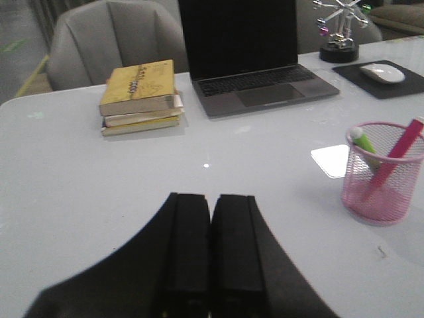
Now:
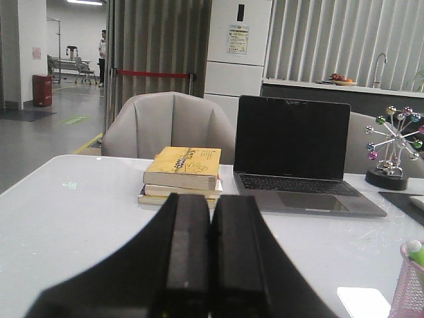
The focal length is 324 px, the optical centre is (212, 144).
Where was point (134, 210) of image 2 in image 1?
[101, 145]
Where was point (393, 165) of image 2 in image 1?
[343, 37]
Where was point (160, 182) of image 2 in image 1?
[118, 111]
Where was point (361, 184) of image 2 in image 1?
[315, 64]
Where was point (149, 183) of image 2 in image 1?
[107, 114]
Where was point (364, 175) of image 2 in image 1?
[317, 53]
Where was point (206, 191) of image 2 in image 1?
[166, 110]
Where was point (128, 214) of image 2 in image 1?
[96, 151]
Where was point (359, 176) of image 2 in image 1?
[313, 55]
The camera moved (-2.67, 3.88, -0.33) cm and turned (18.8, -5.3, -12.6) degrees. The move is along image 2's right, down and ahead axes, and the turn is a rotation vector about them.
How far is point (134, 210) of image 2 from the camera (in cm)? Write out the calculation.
Same point in image 1: (101, 145)
Lens distortion: small
With the camera's turn undone = (101, 145) rotated by (-18.8, 5.3, 12.6) degrees = (120, 231)
Shift in y = 231 - 210 = 21 px
Pixels from centre = 231 - 144 = 87 px
Depth = (focal length * move down - pixels from centre * move ahead) / shift = (324 * 3.88 - 87 * (-0.33)) / 21 = (1257.12 - (-28.71)) / 21 = 1285.83 / 21 = 61.2 cm
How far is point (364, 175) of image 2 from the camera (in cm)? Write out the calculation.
Same point in image 1: (317, 53)
Lens distortion: small
With the camera's turn undone = (317, 53) rotated by (-18.8, 5.3, 12.6) degrees = (354, 188)
Shift in y = 188 - 175 = 13 px
Pixels from centre = 188 - 144 = 44 px
Depth = (focal length * move down - pixels from centre * move ahead) / shift = (324 * 3.88 - 44 * (-0.33)) / 13 = (1257.12 - (-14.52)) / 13 = 1271.64 / 13 = 97.8 cm
